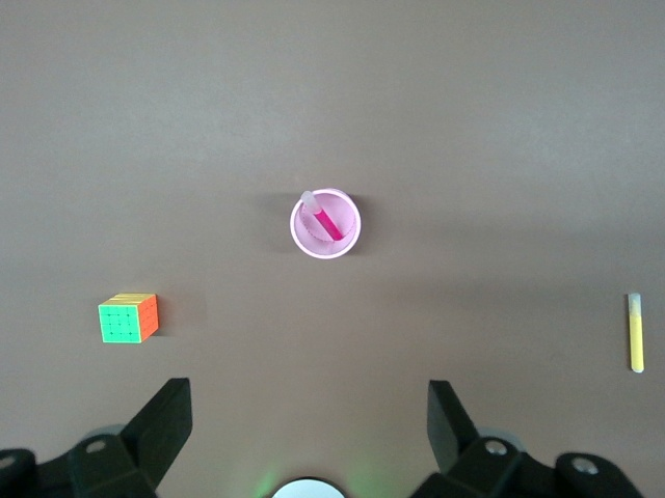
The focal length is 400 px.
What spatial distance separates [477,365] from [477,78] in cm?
44.0

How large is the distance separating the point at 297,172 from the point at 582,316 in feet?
1.633

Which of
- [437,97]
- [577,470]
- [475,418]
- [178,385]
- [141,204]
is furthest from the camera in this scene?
[475,418]

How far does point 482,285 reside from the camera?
2.051ft

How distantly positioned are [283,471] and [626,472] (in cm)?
58.6

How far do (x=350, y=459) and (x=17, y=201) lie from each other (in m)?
0.689

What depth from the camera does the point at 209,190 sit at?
2.011 feet

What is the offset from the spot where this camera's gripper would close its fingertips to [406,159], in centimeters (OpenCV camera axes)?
(11.5, -20.1, 42.8)

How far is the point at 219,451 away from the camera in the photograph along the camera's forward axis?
27.68 inches

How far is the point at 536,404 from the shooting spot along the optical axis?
2.168 feet

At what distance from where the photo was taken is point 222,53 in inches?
22.55

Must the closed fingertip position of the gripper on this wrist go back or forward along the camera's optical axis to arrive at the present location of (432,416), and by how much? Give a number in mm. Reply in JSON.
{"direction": "back", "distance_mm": 23}

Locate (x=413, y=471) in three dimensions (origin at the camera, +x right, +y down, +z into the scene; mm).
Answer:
(135, 380, 696)

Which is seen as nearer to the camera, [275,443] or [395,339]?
[395,339]

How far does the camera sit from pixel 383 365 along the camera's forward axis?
0.658 meters

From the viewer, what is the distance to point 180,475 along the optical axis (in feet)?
2.349

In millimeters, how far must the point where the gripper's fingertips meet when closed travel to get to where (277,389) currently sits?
543

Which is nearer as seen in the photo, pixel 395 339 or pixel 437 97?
pixel 437 97

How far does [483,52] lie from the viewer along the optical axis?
0.559m

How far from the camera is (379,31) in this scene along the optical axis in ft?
1.833

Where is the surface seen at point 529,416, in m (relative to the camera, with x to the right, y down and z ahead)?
(0.323, 0.272, 0.666)

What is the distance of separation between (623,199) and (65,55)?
33.32 inches

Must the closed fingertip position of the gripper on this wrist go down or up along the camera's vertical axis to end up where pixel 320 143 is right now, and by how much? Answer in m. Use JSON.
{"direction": "up", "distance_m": 0.224}

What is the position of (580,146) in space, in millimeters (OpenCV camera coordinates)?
(354, -155, 578)

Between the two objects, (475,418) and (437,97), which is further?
(475,418)

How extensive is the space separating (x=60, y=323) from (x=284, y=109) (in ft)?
1.676

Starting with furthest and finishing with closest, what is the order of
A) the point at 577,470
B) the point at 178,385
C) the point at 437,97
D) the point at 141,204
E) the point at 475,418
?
the point at 475,418, the point at 141,204, the point at 437,97, the point at 178,385, the point at 577,470
